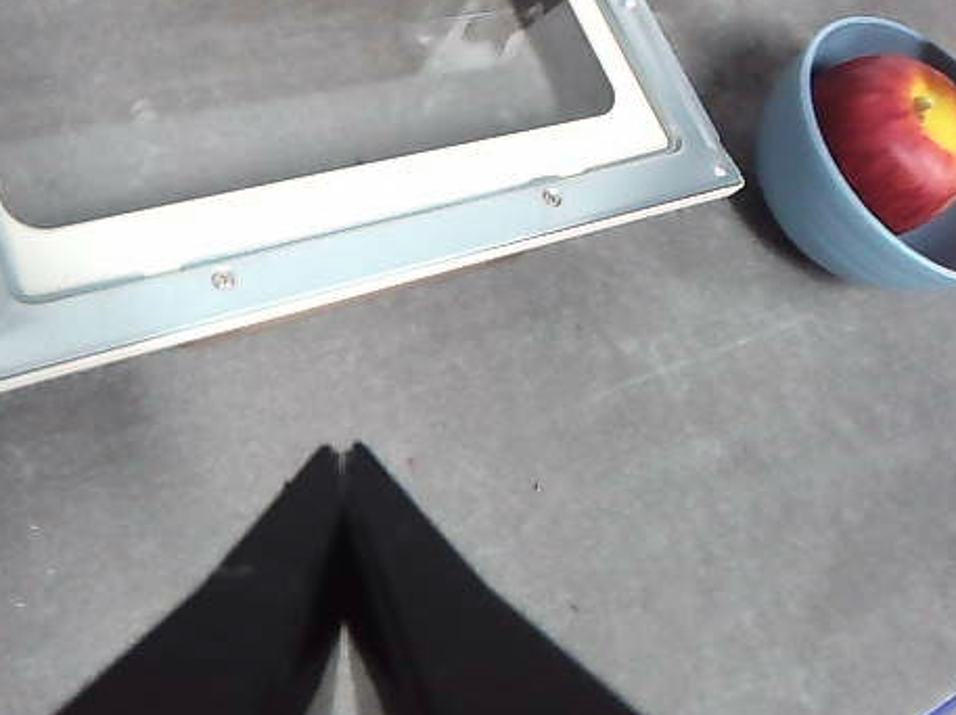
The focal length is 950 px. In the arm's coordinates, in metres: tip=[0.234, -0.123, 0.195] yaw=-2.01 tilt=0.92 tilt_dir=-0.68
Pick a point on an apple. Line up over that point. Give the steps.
Apple: pixel (902, 134)
Going straight down, the gripper lands at: (161, 645)
Offset right in the picture ≈ 0.259 m
Offset up in the picture ≈ 0.183 m
Picture right, in the arm's axes = (cos(yaw), sin(yaw)) = (cos(-2.01), sin(-2.01)) = (-0.425, -0.905)
Picture up, in the arm's axes = (-sin(yaw), cos(yaw)) = (0.905, -0.425)
Move = offset right · picture right + offset up · picture up = 0.259 · (-0.425, -0.905) + 0.183 · (0.905, -0.425) = (0.056, -0.312) m
New position = tip + move = (0.234, -0.123) + (0.056, -0.312) = (0.290, -0.435) m
Length of the move = √(0.056² + (-0.312)²) = 0.317 m
Already lined up (within 0.02 m)? 0.317 ≥ 0.02, so no
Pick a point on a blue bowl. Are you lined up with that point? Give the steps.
Blue bowl: pixel (814, 203)
Going straight down, the gripper lands at: (161, 645)
Offset right in the picture ≈ 0.231 m
Offset up in the picture ≈ 0.160 m
Picture right, in the arm's axes = (cos(yaw), sin(yaw)) = (cos(-2.01), sin(-2.01)) = (-0.425, -0.905)
Picture up, in the arm's axes = (-sin(yaw), cos(yaw)) = (0.905, -0.425)
Move = offset right · picture right + offset up · picture up = 0.231 · (-0.425, -0.905) + 0.160 · (0.905, -0.425) = (0.047, -0.277) m
New position = tip + move = (0.234, -0.123) + (0.047, -0.277) = (0.281, -0.400) m
Length of the move = √(0.047² + (-0.277)²) = 0.281 m
Lined up (within 0.02 m)? 0.281 ≥ 0.02, so no
